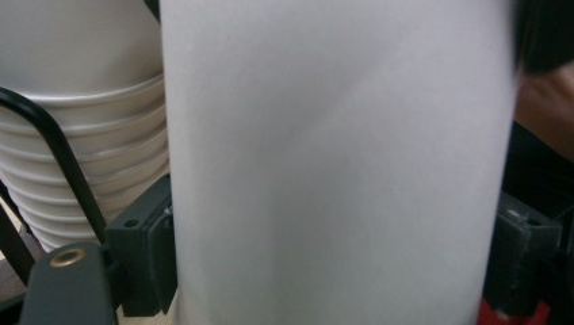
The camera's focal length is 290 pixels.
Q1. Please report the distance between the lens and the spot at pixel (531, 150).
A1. 31.7 centimetres

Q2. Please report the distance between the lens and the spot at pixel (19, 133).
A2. 11.7 centimetres

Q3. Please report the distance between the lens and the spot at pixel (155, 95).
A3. 14.0 centimetres

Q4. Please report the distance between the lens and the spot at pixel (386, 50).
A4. 4.5 centimetres

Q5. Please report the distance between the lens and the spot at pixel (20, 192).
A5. 14.0 centimetres

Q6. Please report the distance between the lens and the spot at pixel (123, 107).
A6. 12.8 centimetres

